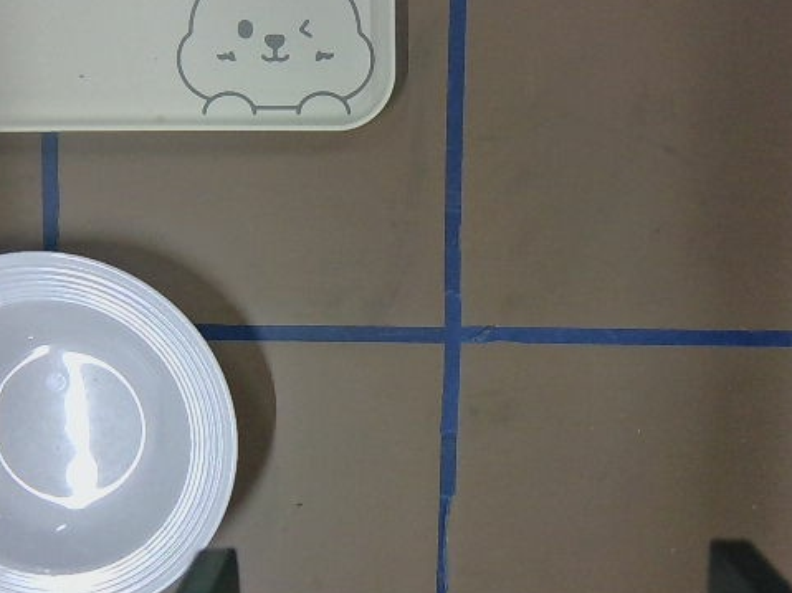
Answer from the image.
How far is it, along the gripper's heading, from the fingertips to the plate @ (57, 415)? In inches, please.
About 12.2 inches, forward only.
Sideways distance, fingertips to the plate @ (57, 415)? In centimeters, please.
Estimate: 23.2 centimeters to the left.
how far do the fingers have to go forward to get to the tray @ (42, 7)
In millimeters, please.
313 millimeters along the approach axis.
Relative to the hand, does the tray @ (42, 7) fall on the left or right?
Left, I think.
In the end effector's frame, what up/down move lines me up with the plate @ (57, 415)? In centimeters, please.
You'd move 5.8 centimeters down.
